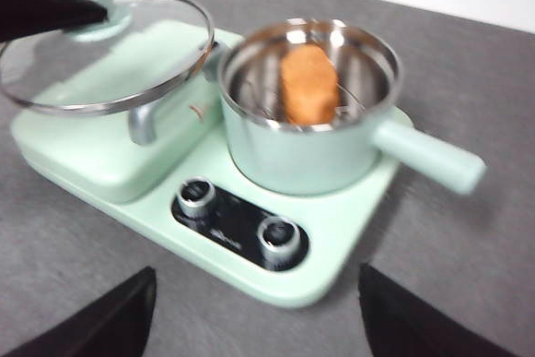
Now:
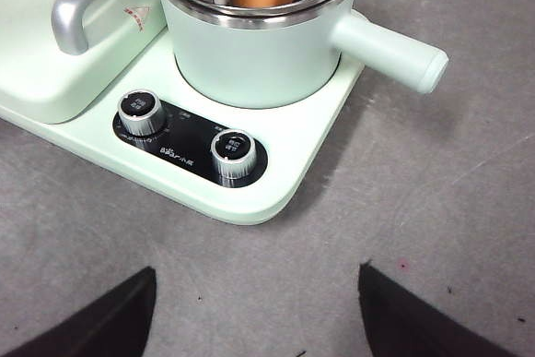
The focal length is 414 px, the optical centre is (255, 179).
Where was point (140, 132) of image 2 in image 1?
[194, 215]
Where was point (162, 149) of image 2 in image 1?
[212, 231]
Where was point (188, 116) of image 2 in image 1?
[238, 202]
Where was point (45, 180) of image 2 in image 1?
[105, 251]
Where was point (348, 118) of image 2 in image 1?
[387, 205]
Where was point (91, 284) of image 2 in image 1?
hidden
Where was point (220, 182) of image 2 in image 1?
[265, 266]
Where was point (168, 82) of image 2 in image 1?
[221, 169]
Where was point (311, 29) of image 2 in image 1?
[355, 133]
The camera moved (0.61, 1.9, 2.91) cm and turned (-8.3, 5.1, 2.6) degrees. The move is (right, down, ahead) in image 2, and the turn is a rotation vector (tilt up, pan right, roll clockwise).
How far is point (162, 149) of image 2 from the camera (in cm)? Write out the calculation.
In image 1: (212, 231)
Lens distortion: small
With the camera's turn undone = (212, 231) rotated by (8.3, -5.1, -2.6) degrees = (176, 174)
Disparity in y = 174 - 149 = 25 px
Pixels from centre = 174 - 179 = -5 px
Depth = (focal length * move down - pixels from centre * move ahead) / disparity = (414 * 1.9 - (-5) * 2.91) / 25 = (786.6 - (-14.55)) / 25 = 801.15 / 25 = 32.0 cm
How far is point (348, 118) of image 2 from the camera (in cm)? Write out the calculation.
In image 1: (387, 205)
Lens distortion: small
With the camera's turn undone = (387, 205) rotated by (8.3, -5.1, -2.6) degrees = (347, 140)
Disparity in y = 140 - 118 = 22 px
Pixels from centre = 140 - 179 = -39 px
Depth = (focal length * move down - pixels from centre * move ahead) / disparity = (414 * 1.9 - (-39) * 2.91) / 22 = (786.6 - (-113.49)) / 22 = 900.09 / 22 = 40.9 cm
